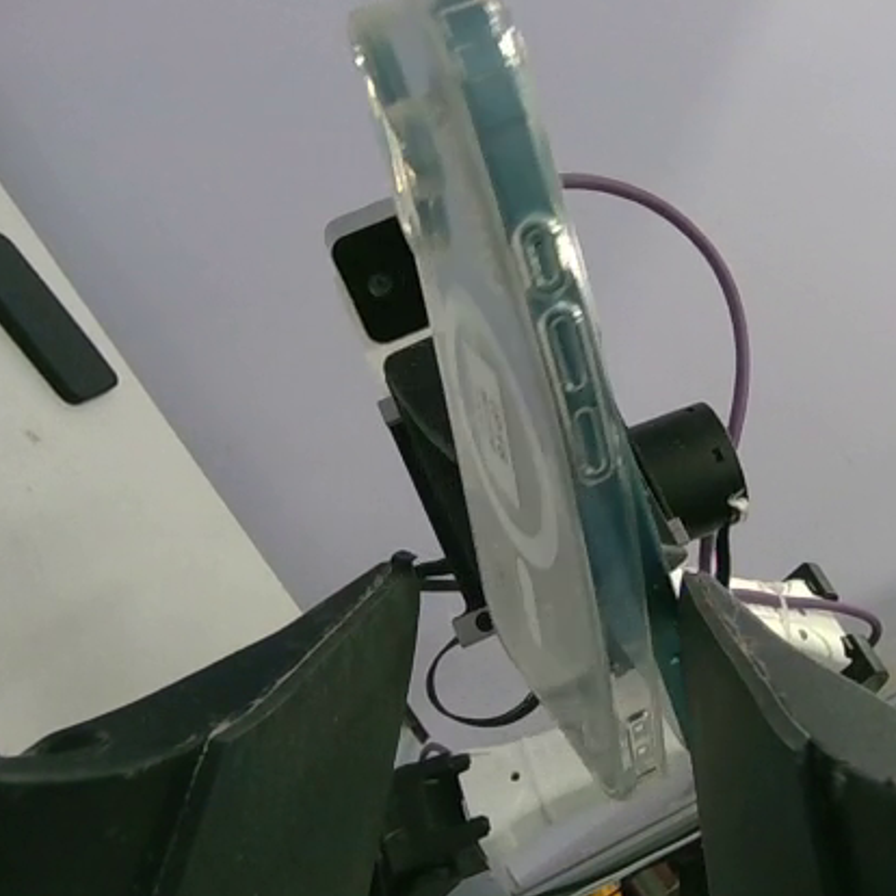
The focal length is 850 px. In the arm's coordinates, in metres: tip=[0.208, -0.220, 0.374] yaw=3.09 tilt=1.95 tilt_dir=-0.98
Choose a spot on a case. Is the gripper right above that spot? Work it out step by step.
Case: at (555, 483)
Going straight down, the gripper lands at: (542, 585)
Gap right in the image ≈ -0.015 m
Gap up in the image ≈ -0.006 m (measured parallel to the ground, though from here the point appears above the landing spot)
Image right, in the arm's axes = (cos(yaw), sin(yaw)) = (cos(3.09), sin(3.09)) = (-0.999, 0.052)
Image up, in the arm's axes = (-sin(yaw), cos(yaw)) = (-0.052, -0.999)
Move = gap right × image right + gap up × image up = -0.015 × (-0.999, 0.052) + (-0.006) × (-0.052, -0.999) = (0.015, 0.005) m
Target = tip + move = (0.208, -0.220) + (0.015, 0.005) = (0.223, -0.215) m
Length of the move = √(0.015² + 0.005²) = 0.016 m
Lined up (within 0.02 m)? 0.016 < 0.02, so yes
